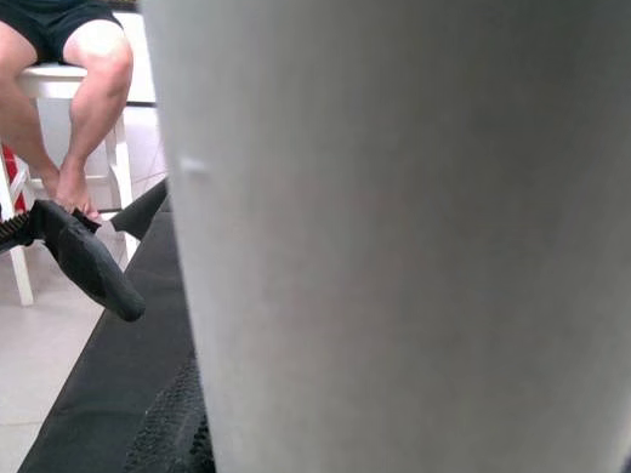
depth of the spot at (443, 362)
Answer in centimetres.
5.0 centimetres
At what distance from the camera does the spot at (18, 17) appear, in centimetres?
106.7 centimetres
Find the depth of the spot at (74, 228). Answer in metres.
0.248 metres
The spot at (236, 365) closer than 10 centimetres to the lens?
yep
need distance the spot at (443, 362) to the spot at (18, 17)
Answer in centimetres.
130.0 centimetres
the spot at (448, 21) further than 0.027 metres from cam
yep
